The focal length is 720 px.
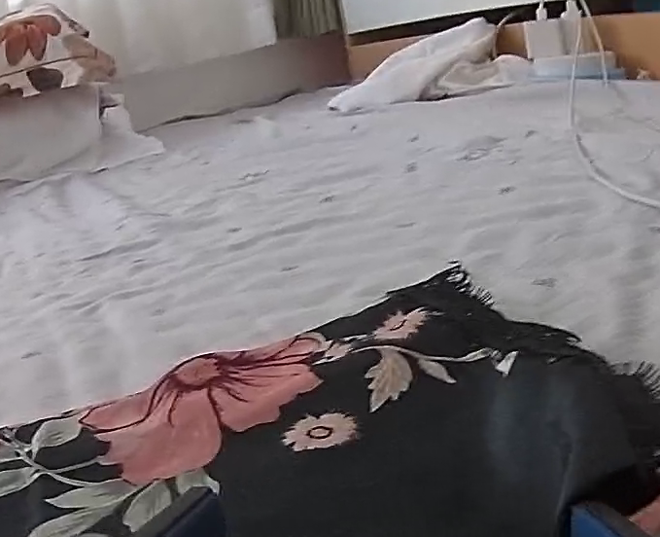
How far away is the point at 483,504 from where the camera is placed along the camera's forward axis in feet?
0.58

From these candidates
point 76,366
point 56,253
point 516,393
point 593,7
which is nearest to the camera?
point 516,393

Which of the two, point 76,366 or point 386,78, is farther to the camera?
point 386,78

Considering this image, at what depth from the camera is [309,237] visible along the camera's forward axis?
1.624 ft

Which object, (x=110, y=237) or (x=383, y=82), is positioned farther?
(x=383, y=82)

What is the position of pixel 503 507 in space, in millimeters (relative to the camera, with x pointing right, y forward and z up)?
(43, 172, -60)

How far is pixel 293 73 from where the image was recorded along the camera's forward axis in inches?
73.96

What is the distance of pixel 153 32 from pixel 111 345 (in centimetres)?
151.1

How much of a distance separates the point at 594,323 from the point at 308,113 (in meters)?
1.02

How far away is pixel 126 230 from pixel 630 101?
0.55 meters

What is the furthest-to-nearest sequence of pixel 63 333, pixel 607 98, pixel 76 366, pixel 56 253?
pixel 607 98 → pixel 56 253 → pixel 63 333 → pixel 76 366

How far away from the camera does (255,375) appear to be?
272mm

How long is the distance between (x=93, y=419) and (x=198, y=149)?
942mm

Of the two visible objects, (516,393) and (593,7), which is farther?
(593,7)

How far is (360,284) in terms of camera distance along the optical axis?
14.94 inches

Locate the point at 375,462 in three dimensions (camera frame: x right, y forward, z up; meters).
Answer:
(0.013, 0.208, -0.057)

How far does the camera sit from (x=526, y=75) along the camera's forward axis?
3.406 feet

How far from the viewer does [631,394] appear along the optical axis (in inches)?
8.23

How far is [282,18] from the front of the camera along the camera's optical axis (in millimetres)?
1816

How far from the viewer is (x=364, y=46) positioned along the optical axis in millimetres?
1673

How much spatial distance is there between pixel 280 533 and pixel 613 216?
11.09 inches

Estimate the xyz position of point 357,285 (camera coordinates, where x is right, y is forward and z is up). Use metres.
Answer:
(0.014, 0.376, -0.009)

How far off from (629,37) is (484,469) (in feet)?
3.03
